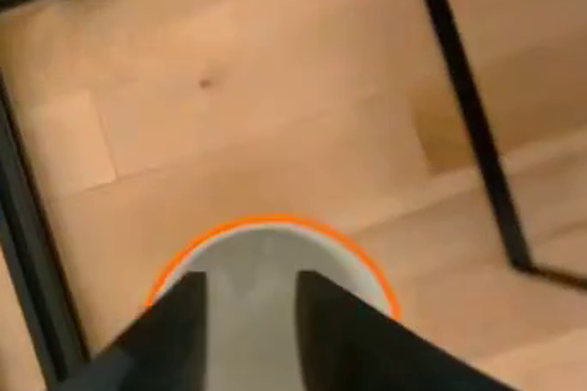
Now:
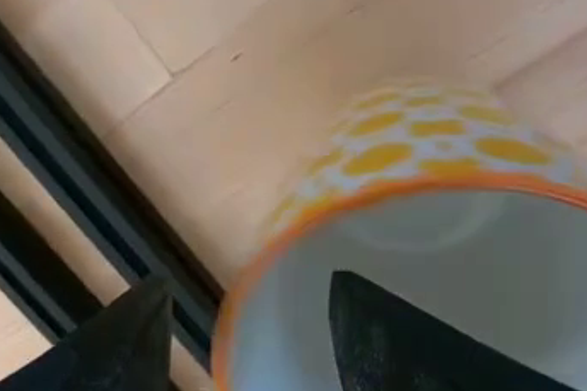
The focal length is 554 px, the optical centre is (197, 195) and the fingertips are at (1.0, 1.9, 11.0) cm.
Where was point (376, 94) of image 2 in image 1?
[237, 228]
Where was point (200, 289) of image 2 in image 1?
[79, 342]
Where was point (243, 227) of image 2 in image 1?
[123, 301]
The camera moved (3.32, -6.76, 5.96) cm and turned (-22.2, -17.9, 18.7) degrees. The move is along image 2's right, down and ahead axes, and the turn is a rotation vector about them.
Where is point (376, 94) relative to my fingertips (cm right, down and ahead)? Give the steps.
In image 1: (237, 228)
Lens distortion: small
With the camera's turn undone = (237, 228) rotated by (22.2, 17.9, -18.7) degrees = (400, -46)
Parallax in y = -46 − 94 = -140 px
Pixels from centre = -46 − 195 = -241 px
Depth = (focal length × move down − pixels from centre × move ahead) ÷ parallax = (554 × (-6.76) − (-241) × 5.96) ÷ (-140) = (-3745.04 − (-1436.36)) ÷ (-140) = -2308.68 ÷ (-140) = 16.5 cm
Right of the camera = (x − centre x) × depth ÷ focal length = (376 − 197) × 16.5 ÷ 554 = 5.3 cm
Down from the camera = (y − centre y) × depth ÷ focal length = (94 − 195) × 16.5 ÷ 554 = -3.0 cm
Offset = (right, down, depth) − fingertips = (5.3, -3.0, 16.5) − (1.0, 1.9, 11.0) = (4.3, -4.9, 5.5) cm
Is that point where the fingertips would close? no
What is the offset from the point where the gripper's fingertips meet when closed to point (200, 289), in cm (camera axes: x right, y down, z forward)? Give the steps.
In image 1: (79, 342)
Lens distortion: small
With the camera's turn undone = (79, 342) rotated by (22.2, 17.9, -18.7) degrees = (271, 126)
Parallax in y = 126 − 289 = -163 px
Pixels from centre = 126 − 195 = -69 px
Depth = (focal length × move down − pixels from centre × move ahead) ÷ parallax = (554 × (-6.76) − (-69) × 5.96) ÷ (-163) = (-3745.04 − (-411.24)) ÷ (-163) = -3333.8 ÷ (-163) = 20.5 cm
Right of the camera = (x − centre x) × depth ÷ focal length = (200 − 197) × 20.5 ÷ 554 = 0.1 cm
Down from the camera = (y − centre y) × depth ÷ focal length = (289 − 195) × 20.5 ÷ 554 = 3.5 cm
Offset = (right, down, depth) − fingertips = (0.1, 3.5, 20.5) − (1.0, 1.9, 11.0) = (-0.9, 1.6, 9.5) cm
Is that point where the fingertips would close? no
